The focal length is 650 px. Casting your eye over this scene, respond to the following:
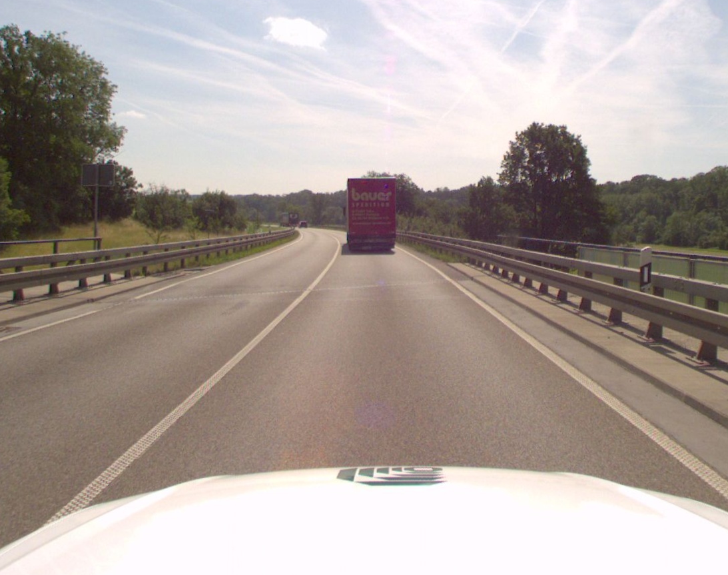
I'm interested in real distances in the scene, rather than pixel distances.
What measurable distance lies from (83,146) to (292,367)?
227ft

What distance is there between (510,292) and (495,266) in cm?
539

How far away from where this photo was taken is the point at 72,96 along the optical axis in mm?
67220

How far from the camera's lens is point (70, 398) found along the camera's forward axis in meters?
6.02

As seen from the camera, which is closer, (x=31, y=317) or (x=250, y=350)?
(x=250, y=350)

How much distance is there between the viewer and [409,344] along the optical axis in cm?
822

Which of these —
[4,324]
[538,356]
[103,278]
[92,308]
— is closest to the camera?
[538,356]

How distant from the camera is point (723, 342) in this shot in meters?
6.04

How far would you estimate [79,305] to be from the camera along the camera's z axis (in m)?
13.1

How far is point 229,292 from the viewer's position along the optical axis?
15230mm

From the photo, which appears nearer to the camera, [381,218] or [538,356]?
[538,356]

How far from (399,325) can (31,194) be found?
2431 inches

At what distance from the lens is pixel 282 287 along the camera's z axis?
52.9 ft

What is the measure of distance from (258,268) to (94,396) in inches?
661

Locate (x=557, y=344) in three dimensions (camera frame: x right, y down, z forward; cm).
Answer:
(243, 68, 812)

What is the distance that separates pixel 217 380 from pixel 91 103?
79.0 meters

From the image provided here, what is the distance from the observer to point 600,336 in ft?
26.7

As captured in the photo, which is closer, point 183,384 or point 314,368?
point 183,384

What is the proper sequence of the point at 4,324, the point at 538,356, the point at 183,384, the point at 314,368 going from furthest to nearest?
the point at 4,324, the point at 538,356, the point at 314,368, the point at 183,384

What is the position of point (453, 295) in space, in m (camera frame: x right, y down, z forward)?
(1.92, 0.14, 13.71)

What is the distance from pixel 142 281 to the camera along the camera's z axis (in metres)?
17.2

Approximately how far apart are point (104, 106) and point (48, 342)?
7728cm

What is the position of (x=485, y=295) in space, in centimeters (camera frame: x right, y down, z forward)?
(258, 14, 1361)
